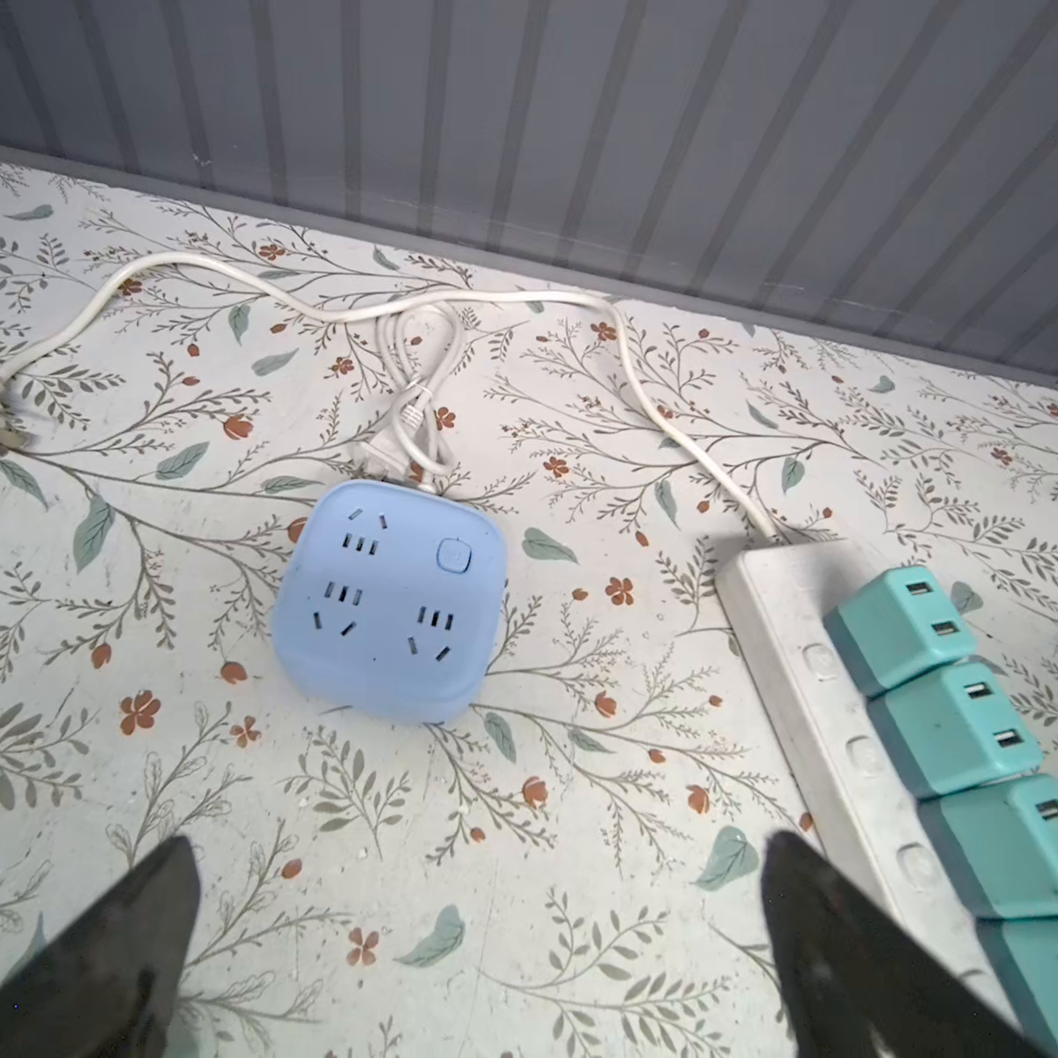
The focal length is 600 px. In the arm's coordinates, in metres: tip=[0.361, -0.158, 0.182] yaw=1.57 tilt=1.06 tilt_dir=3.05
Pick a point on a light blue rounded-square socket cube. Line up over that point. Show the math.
Light blue rounded-square socket cube: pixel (391, 603)
Spot straight below the gripper: (404, 923)
Gap right in the picture ≈ -0.015 m
Gap up in the picture ≈ 0.112 m
Picture right, in the arm's axes = (cos(yaw), sin(yaw)) = (cos(1.57), sin(1.57)) = (0.001, 1.000)
Picture up, in the arm's axes = (-sin(yaw), cos(yaw)) = (-1.000, 0.001)
Move = gap right × picture right + gap up × picture up = -0.015 × (0.001, 1.000) + 0.112 × (-1.000, 0.001) = (-0.112, -0.015) m
Goal = tip + move = (0.361, -0.158) + (-0.112, -0.015) = (0.249, -0.173) m
Distance to move = √((-0.112)² + (-0.015)²) = 0.113 m
Lined up already (within 0.02 m)? 0.113 ≥ 0.02, so no
